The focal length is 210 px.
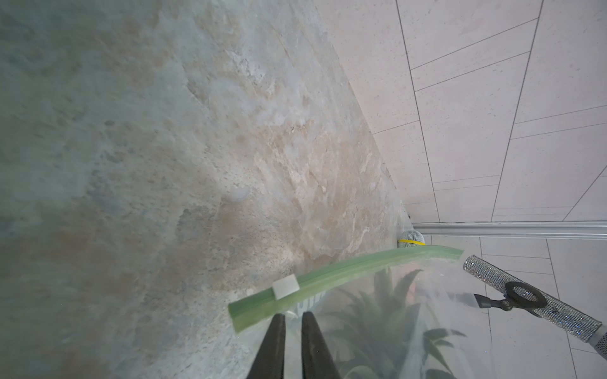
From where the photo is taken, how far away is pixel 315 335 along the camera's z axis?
7.6 cm

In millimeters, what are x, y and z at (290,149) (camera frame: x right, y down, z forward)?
(-4, -37, 171)

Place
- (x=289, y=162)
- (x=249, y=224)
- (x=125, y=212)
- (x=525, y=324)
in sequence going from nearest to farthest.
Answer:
1. (x=125, y=212)
2. (x=249, y=224)
3. (x=289, y=162)
4. (x=525, y=324)

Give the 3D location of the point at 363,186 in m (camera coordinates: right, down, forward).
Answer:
(0.098, -0.015, 0.305)

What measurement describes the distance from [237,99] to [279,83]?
0.162 ft

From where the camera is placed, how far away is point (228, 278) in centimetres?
11.6

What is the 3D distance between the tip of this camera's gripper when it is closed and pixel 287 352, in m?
0.072

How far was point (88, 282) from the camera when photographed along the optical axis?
7.3cm

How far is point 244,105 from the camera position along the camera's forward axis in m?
0.135

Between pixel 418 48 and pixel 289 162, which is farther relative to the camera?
pixel 418 48

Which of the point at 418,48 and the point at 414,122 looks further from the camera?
the point at 414,122

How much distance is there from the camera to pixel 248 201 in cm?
13.2

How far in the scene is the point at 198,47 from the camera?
0.112m

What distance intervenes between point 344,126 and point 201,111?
0.196 m

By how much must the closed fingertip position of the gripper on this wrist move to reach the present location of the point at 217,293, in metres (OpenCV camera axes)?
(-0.040, -0.004, 0.015)

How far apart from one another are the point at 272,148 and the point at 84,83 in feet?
0.323

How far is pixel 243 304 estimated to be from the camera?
0.122m

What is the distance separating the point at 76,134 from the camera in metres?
0.073

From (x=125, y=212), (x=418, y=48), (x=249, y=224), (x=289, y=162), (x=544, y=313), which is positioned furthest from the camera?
(x=544, y=313)

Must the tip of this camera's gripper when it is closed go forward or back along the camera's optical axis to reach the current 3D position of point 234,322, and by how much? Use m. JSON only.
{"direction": "forward", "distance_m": 0.022}

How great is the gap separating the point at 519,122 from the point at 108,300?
50.6 centimetres

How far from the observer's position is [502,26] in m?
0.236

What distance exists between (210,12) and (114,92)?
0.240 ft

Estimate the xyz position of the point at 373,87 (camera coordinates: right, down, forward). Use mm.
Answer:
(122, -161, 329)

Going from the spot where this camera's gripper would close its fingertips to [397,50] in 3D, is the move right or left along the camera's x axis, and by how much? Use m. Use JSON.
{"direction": "right", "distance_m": 0.136}

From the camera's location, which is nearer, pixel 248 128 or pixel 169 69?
pixel 169 69

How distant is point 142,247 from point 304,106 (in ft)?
0.528
